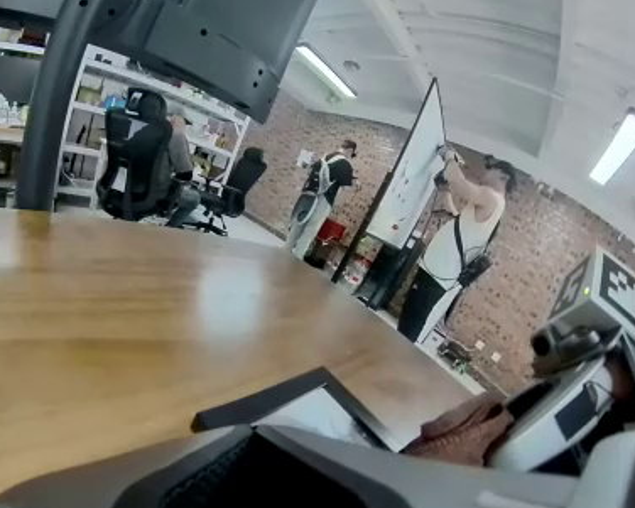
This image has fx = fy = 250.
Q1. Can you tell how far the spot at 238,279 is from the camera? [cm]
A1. I'd estimate 29.5cm.

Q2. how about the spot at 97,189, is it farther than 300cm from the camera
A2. nope

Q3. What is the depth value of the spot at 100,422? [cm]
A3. Maybe 7.1cm.

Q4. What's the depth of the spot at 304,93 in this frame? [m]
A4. Its depth is about 3.742m.

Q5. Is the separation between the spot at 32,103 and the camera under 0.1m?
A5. nope

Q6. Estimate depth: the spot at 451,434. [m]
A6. Its depth is about 0.127m.

